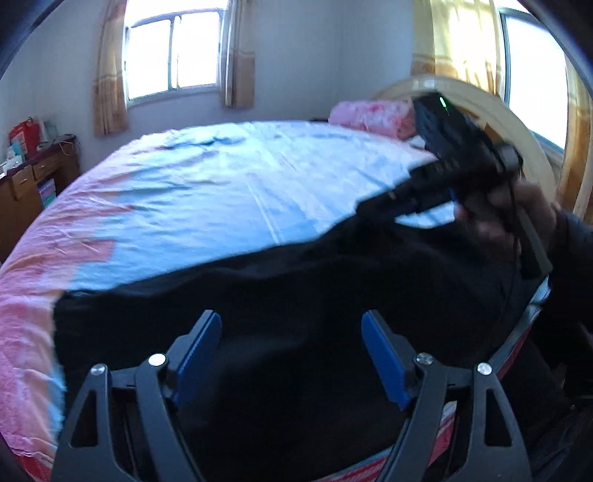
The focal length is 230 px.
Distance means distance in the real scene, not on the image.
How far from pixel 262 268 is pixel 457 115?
239mm

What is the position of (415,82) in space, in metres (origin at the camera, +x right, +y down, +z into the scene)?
(0.913, -1.240, 1.104)

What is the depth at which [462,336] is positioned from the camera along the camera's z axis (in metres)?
0.16

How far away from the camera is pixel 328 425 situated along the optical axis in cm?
10.9

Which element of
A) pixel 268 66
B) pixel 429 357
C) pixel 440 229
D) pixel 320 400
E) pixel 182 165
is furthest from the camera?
pixel 268 66

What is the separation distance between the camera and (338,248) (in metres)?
0.23

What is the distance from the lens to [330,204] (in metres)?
0.34

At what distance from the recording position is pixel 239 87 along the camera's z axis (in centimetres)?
165.3

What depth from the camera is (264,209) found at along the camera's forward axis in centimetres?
31.9

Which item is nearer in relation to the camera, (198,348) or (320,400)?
(198,348)

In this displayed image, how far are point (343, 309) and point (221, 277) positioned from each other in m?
0.10

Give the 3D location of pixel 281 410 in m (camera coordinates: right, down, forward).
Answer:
(-0.005, 0.095, 0.115)

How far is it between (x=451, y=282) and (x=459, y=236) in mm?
93

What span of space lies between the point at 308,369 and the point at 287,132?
3.200 feet

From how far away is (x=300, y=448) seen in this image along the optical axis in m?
0.10

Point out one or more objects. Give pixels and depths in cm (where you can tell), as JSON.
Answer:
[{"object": "pink pillow", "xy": [374, 115], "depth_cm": 114.4}, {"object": "curved wooden headboard", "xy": [526, 148]}, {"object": "bed", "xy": [208, 178], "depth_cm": 41.4}, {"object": "wooden desk", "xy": [26, 185]}]

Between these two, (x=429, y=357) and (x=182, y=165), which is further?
(x=182, y=165)

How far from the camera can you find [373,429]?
0.10 m
